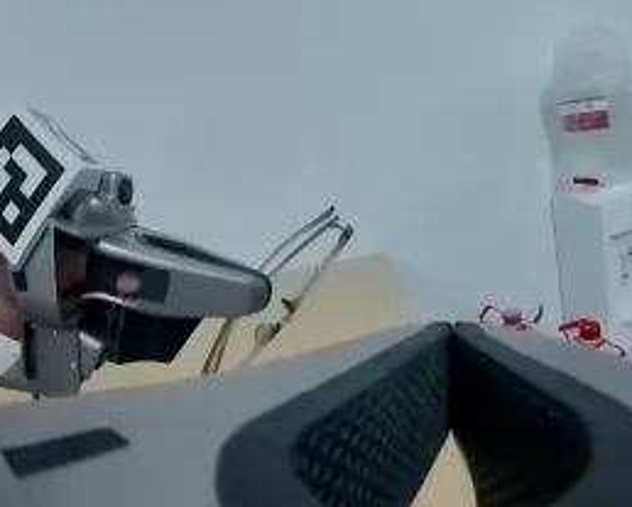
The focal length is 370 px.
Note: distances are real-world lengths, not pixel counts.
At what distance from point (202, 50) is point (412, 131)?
0.725m

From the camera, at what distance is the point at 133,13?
1.096m

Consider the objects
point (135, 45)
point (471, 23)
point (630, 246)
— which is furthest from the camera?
point (135, 45)

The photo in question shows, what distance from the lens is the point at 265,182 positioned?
1.186 metres

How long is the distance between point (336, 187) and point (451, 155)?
386 mm

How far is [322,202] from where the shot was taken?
118.4 cm

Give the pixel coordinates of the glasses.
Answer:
(282, 255)

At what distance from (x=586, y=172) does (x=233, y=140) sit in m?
1.123

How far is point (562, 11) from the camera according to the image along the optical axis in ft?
3.006

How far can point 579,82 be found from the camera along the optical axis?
819mm

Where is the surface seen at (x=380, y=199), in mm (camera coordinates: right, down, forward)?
(199, -166, 1164)

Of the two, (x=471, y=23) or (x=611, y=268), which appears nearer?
(x=611, y=268)

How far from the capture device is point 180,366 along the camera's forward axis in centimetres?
78.0

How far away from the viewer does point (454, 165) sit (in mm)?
1113

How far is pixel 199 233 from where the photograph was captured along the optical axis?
1247mm

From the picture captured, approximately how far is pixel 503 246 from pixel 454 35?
0.752 metres

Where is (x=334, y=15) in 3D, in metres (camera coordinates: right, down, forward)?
(0.013, -0.734, 1.031)

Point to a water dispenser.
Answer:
[606,226]

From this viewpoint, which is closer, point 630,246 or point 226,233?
point 630,246
